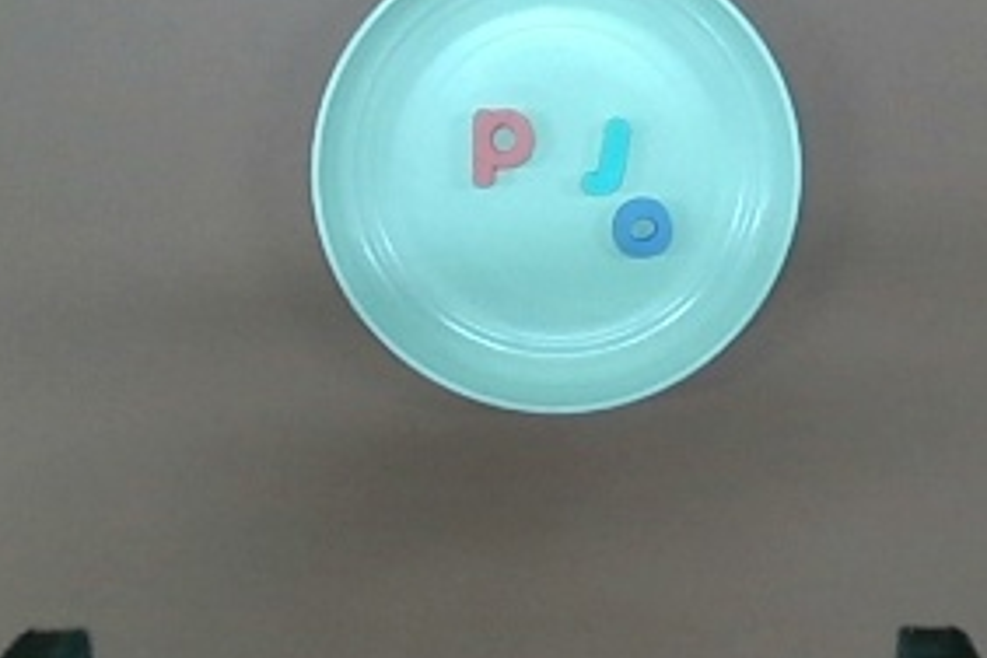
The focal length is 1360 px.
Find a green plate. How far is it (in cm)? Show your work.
Location: (554, 162)
Edge pixels: (313, 173), (799, 173)
Size in the image = 799 − 313 = 486 px
Real size ≈ 19.7 cm
Distance = focal length × real size / size in the image = 1360 × 19.7 / 486 = 55.1 cm
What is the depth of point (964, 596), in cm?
60.2
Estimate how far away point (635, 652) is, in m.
0.600
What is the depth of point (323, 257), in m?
0.574
